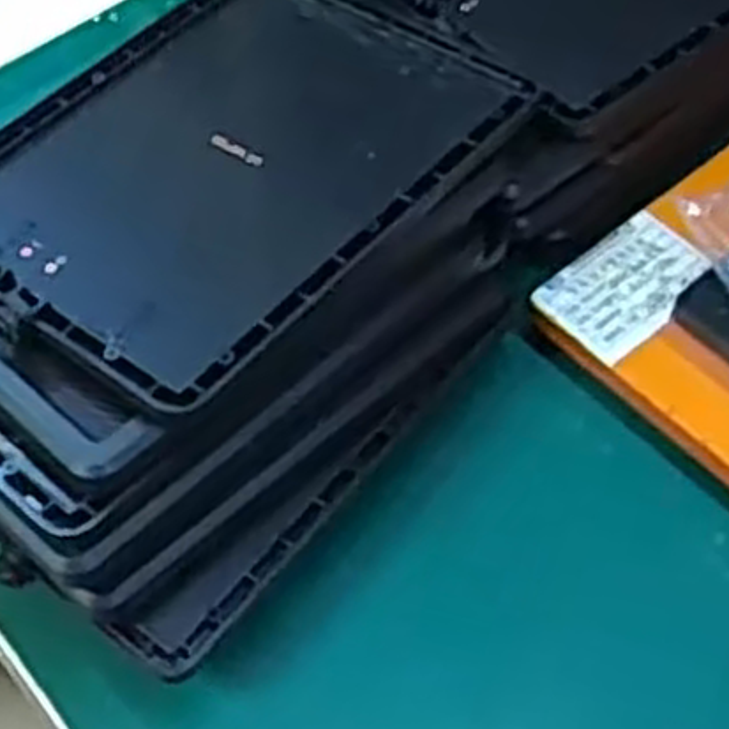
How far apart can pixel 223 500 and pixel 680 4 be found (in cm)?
22.5

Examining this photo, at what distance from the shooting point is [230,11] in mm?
430

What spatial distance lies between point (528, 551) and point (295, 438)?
9.3 cm

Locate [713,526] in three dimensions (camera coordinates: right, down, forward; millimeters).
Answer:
(104, 48, 410)

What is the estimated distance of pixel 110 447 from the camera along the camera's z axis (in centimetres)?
33.1

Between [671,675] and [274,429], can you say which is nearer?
[274,429]

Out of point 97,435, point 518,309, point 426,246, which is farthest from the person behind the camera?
point 518,309

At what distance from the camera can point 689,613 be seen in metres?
0.406

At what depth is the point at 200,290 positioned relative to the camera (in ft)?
1.164

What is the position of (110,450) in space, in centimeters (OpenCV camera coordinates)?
(-6.4, 2.2, 33.1)

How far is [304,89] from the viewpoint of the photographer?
406 mm

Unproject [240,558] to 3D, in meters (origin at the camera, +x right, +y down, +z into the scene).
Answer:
(-0.035, 0.054, 0.371)

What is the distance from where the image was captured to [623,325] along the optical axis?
42.6 centimetres

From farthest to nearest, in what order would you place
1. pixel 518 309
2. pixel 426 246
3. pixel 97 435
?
pixel 518 309 > pixel 426 246 > pixel 97 435

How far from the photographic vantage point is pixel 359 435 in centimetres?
38.8

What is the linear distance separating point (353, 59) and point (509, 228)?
0.237 feet

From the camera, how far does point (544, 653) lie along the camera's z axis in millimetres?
413

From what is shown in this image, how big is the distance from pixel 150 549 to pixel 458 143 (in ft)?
0.475

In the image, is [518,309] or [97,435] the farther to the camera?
[518,309]

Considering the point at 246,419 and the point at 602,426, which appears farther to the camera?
the point at 602,426

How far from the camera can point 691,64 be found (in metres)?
0.434

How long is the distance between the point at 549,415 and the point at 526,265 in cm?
4.9

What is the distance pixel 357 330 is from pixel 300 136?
0.206ft
